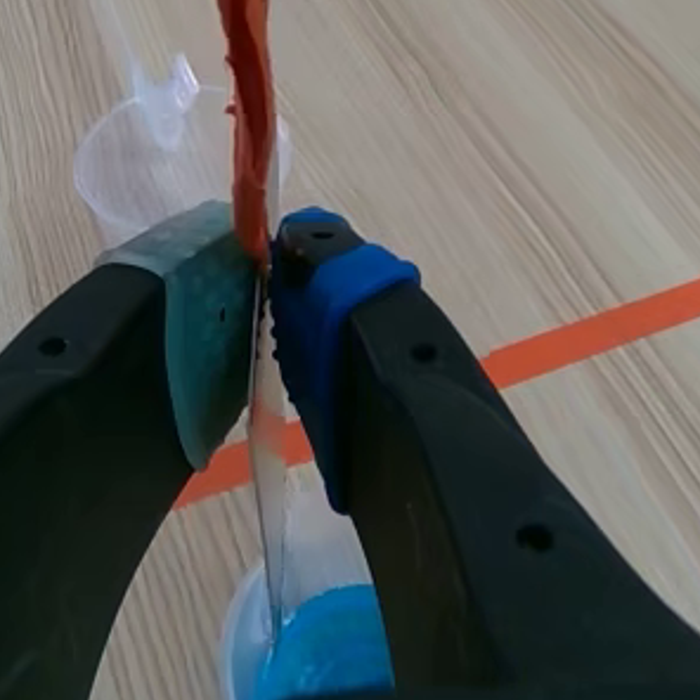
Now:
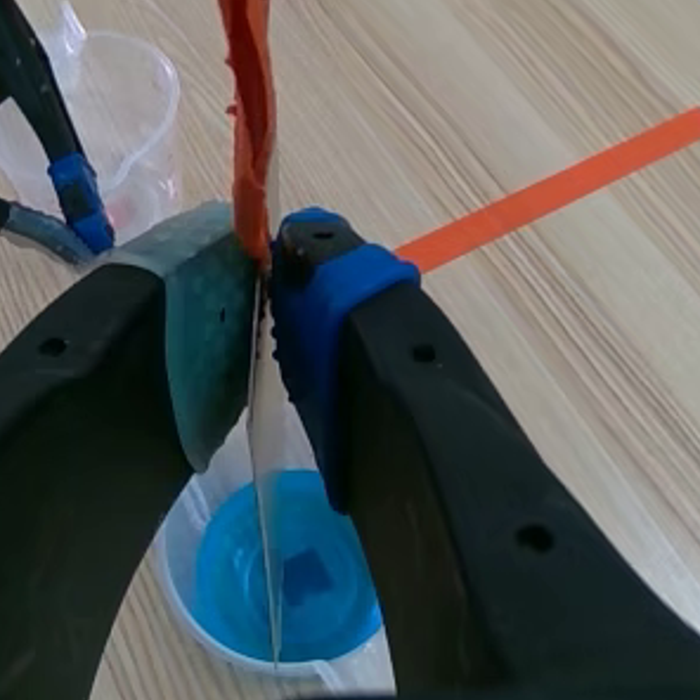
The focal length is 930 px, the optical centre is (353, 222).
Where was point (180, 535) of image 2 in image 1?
[239, 642]
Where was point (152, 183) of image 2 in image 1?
hidden
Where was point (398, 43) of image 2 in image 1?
[514, 134]
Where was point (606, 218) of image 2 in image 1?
out of view
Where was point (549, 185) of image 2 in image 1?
[670, 298]
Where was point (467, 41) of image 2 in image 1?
[586, 139]
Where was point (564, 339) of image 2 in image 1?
[680, 469]
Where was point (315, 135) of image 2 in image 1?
[420, 220]
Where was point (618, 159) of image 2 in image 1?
out of view
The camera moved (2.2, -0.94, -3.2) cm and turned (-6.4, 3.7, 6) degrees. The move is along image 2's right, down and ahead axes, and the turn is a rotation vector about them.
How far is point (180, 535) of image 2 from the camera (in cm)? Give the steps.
Same point in image 1: (239, 642)
Lens distortion: small
Corrected for the turn = (239, 642) rotated by (6.4, -3.7, -6) degrees = (222, 538)
Parallax in x = 222 - 180 = 42 px
Pixels from centre = 222 - 353 = -131 px
Depth = (focal length · move right - pixels from centre · move ahead) / parallax = (930 · 2.2 - (-131) · (-3.2)) / 42 = (2046 - 419.2) / 42 = 1626.8 / 42 = 38.7 cm
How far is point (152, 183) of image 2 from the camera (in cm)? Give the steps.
Same point in image 1: hidden, so can't triangulate
Depth ≈ 44.8 cm
